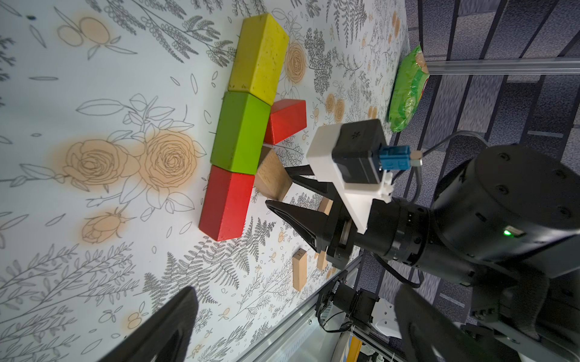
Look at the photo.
Query: How far do the fingertips need to slide left or right to match up with the yellow block at pixel (258, 62)? A rough figure will do.
Result: Looks like 27 mm to the left.
Query: How far do the fingertips need to slide left or right to match up with the red block at pixel (226, 201)? A rough figure will do.
Result: Looks like 56 mm to the left.
Query: How far do the fingertips need to slide left or right to match up with the tan block at pixel (272, 182)? A rough figure will do.
Result: Looks like 21 mm to the left.
Query: How far do the fingertips need to slide left or right to match up with the green block at pixel (244, 113)? A rough figure will do.
Result: Looks like 39 mm to the left.
